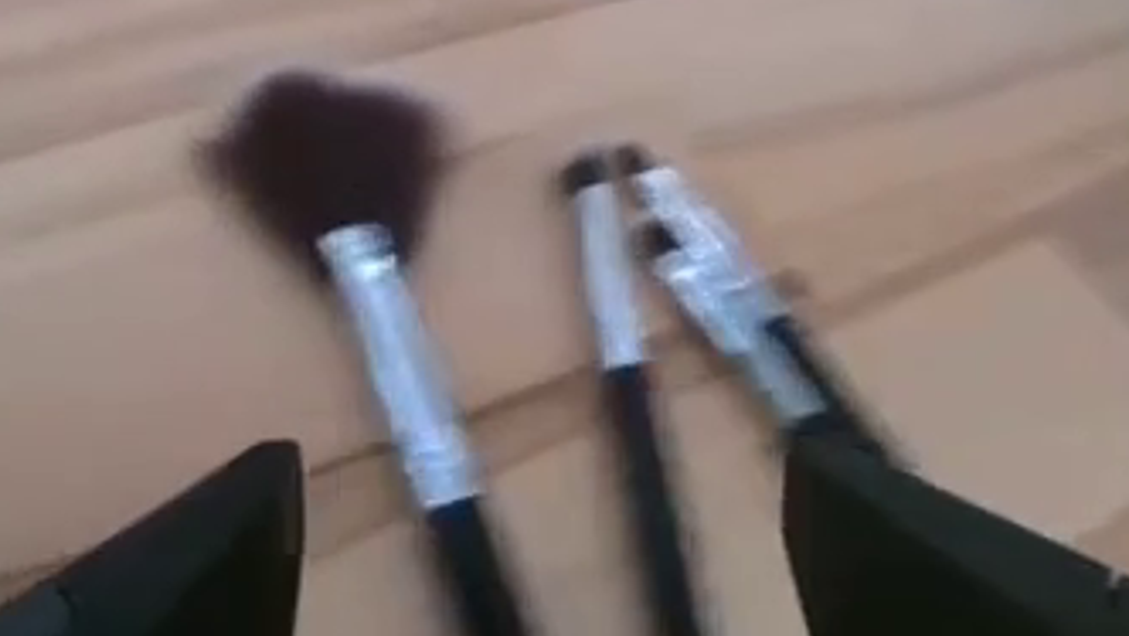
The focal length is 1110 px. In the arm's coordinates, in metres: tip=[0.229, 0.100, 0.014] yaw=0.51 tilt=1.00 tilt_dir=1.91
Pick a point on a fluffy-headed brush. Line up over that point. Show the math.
Fluffy-headed brush: pixel (385, 348)
Going straight down, the gripper lands at: (465, 620)
Error right in the picture ≈ -0.012 m
Error up in the picture ≈ 0.038 m
Picture right, in the arm's axes = (cos(yaw), sin(yaw)) = (cos(0.51), sin(0.51)) = (0.873, 0.488)
Picture up, in the arm's axes = (-sin(yaw), cos(yaw)) = (-0.488, 0.873)
Move = error right × picture right + error up × picture up = -0.012 × (0.873, 0.488) + 0.038 × (-0.488, 0.873) = (-0.029, 0.027) m
Goal = tip + move = (0.229, 0.100) + (-0.029, 0.027) = (0.200, 0.127) m
Length of the move = √((-0.029)² + 0.027²) = 0.040 m
Already lined up (within 0.02 m)? 0.040 ≥ 0.02, so no
